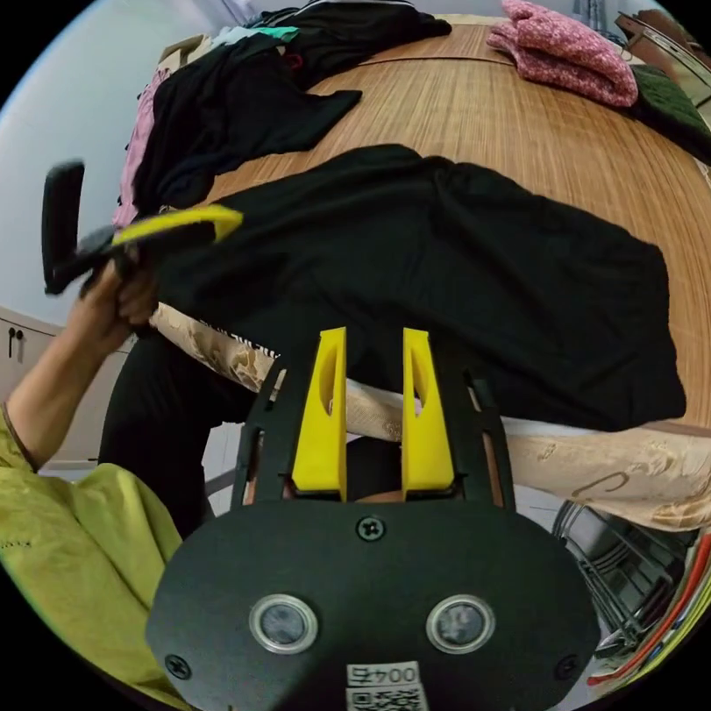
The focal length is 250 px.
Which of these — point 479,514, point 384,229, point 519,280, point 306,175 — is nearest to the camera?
point 479,514

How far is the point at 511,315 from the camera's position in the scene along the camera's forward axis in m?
0.164

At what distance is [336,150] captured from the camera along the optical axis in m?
0.304

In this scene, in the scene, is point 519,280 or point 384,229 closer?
point 519,280

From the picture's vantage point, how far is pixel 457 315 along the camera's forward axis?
181mm

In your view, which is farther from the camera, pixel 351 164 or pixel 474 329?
pixel 351 164

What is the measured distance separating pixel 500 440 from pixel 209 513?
61.2 cm

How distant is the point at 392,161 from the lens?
0.739 ft

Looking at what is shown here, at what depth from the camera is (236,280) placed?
0.287 meters

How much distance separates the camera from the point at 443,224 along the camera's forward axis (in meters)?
0.198

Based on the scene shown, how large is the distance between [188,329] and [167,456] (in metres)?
0.247

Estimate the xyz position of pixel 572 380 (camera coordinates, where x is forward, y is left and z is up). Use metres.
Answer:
(0.130, -0.152, -0.020)

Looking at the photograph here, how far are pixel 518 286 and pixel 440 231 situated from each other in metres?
0.086

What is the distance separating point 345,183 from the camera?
0.804 feet

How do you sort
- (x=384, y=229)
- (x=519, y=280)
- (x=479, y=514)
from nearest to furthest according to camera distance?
(x=479, y=514)
(x=519, y=280)
(x=384, y=229)

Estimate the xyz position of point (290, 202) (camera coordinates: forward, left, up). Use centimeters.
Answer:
(27.2, 8.6, 19.3)

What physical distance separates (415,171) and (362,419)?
0.871 feet

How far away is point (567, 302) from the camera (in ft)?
0.475

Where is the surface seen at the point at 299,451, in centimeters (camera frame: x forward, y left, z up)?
(6.9, 1.7, -2.9)

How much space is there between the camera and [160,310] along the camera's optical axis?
386 millimetres

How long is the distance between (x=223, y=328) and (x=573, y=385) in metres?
0.356

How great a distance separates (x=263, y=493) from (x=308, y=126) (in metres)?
0.527

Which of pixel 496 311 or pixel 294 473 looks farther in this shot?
pixel 496 311
